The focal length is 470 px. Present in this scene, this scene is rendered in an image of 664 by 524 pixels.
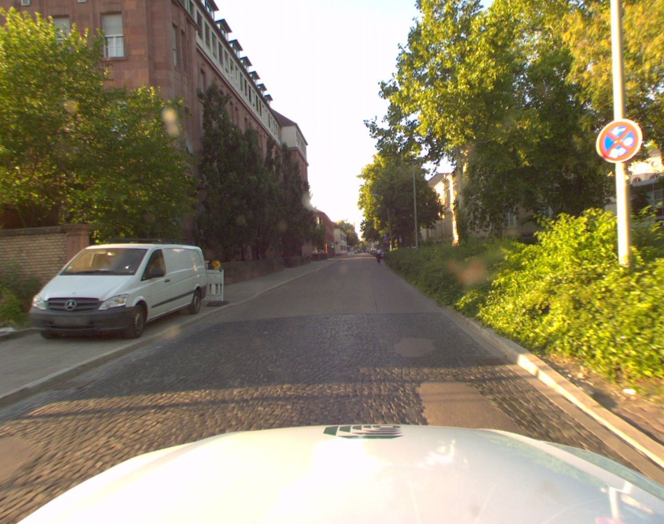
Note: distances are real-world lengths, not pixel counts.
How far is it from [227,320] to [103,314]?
427 centimetres

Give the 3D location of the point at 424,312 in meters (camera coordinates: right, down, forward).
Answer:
(2.34, 1.26, 11.76)

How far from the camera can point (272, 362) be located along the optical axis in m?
7.27

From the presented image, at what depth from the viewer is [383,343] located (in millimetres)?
8252

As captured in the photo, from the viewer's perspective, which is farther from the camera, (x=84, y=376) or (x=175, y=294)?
(x=175, y=294)

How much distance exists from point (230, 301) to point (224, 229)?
9409 millimetres

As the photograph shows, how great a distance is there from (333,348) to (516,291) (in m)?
4.00

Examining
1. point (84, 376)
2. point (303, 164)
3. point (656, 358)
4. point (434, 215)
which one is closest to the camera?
point (656, 358)

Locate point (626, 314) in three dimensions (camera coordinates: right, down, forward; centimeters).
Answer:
(350, 61, 542)

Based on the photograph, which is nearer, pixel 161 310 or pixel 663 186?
pixel 161 310

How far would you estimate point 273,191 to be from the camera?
3150cm

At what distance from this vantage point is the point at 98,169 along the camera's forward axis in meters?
12.2

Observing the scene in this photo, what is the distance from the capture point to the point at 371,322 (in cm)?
1057

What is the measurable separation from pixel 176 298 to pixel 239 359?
4454 millimetres

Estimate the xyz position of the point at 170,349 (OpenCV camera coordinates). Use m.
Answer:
(-3.04, 1.63, 9.15)

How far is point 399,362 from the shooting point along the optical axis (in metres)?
6.81

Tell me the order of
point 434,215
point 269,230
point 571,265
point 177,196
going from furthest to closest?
point 434,215
point 269,230
point 177,196
point 571,265

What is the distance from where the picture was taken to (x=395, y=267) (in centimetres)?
3148

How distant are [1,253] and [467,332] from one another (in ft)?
37.0

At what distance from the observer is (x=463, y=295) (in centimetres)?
1081

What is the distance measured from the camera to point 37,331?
8.97 meters

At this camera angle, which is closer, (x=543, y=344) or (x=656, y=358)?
(x=656, y=358)

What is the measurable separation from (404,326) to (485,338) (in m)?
2.24
